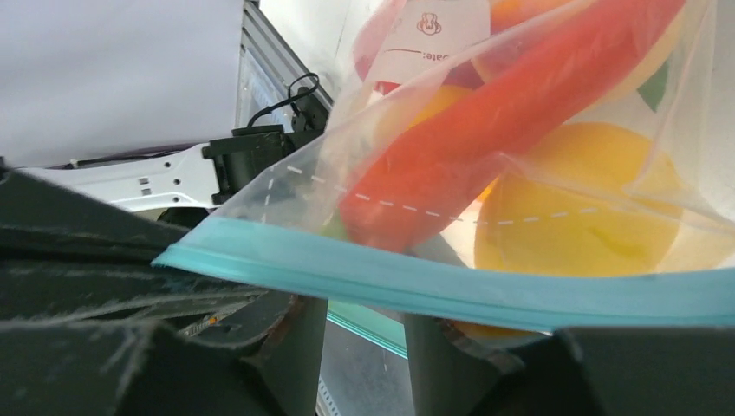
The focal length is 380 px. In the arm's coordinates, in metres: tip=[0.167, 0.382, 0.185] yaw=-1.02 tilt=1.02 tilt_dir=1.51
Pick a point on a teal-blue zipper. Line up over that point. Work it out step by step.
Teal-blue zipper: at (238, 250)
Spot straight below the gripper: (574, 181)
Error right in the picture ≈ 0.026 m (measured in the arm's xy plane; from this camera angle, the point appears left of the landing spot)
Error up in the picture ≈ 0.030 m (measured in the arm's xy plane; from this camera angle, the point appears below the landing spot)
Picture right, in the arm's axes = (cos(yaw), sin(yaw)) = (cos(-1.02), sin(-1.02)) = (0.523, -0.852)
Picture up, in the arm's axes = (-sin(yaw), cos(yaw)) = (0.852, 0.523)
Move = error right * picture right + error up * picture up = 0.026 * (0.523, -0.852) + 0.030 * (0.852, 0.523) = (0.039, -0.006) m
New position = tip + move = (0.167, 0.382) + (0.039, -0.006) = (0.206, 0.376) m
Length of the move = sqrt(0.039^2 + (-0.006)^2) = 0.039 m
Already lined up (within 0.02 m)? 0.039 >= 0.02, so no
